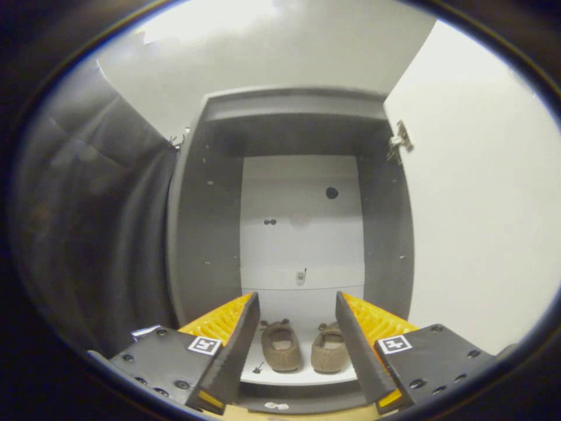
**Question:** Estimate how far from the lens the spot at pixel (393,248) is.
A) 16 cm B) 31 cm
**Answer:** B) 31 cm

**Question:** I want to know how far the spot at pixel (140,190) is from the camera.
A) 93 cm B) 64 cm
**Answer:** B) 64 cm

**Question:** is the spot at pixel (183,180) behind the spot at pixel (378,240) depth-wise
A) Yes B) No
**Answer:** B) No

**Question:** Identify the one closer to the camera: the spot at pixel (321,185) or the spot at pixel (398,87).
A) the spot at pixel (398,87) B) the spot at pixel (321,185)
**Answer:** A) the spot at pixel (398,87)

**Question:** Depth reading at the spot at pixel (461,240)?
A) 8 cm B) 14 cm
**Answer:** B) 14 cm

